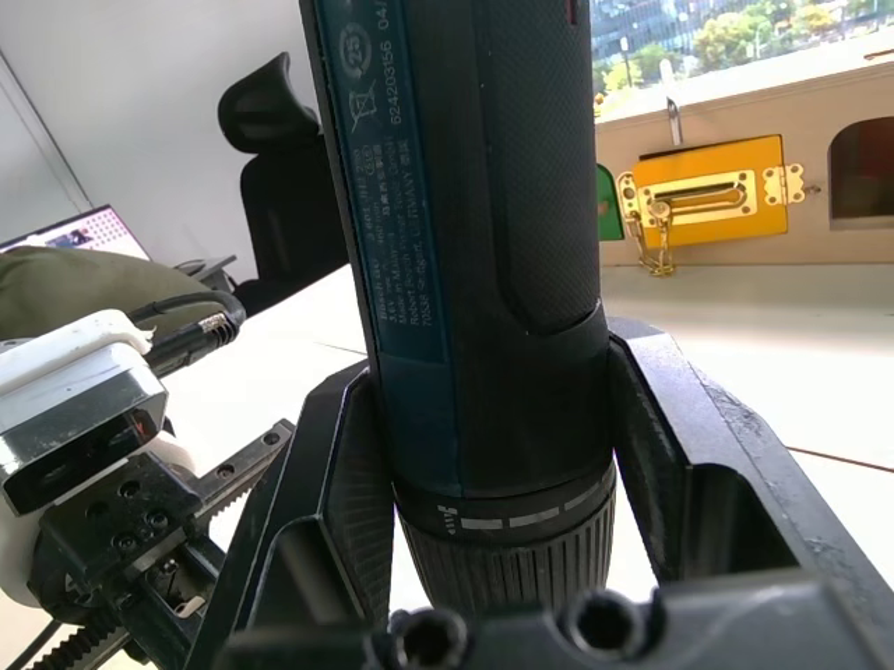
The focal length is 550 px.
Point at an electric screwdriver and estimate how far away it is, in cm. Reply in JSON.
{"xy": [457, 101], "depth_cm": 6.0}
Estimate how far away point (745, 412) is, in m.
0.064
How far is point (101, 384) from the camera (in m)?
0.132
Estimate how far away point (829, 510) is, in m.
0.055
